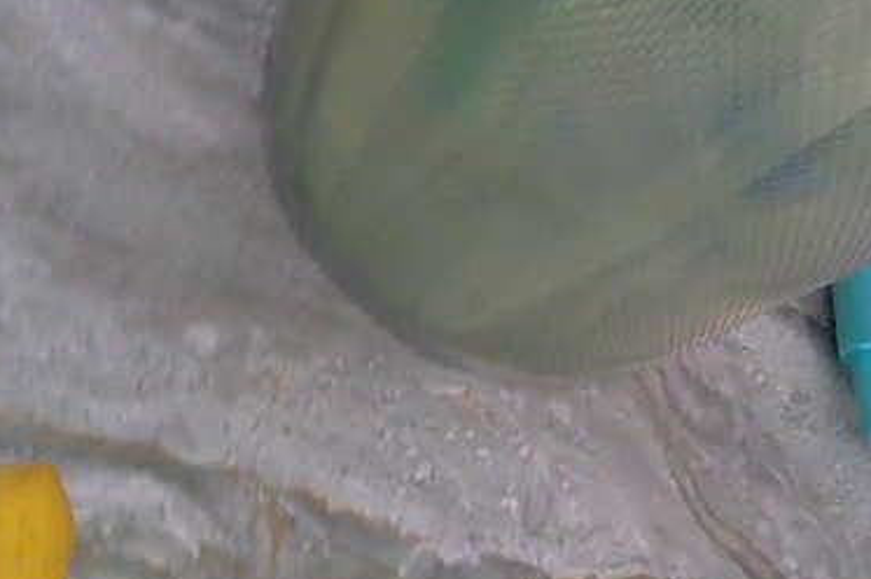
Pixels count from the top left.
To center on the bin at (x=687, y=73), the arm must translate right.
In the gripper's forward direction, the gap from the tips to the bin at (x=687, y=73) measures 10.1 centimeters.
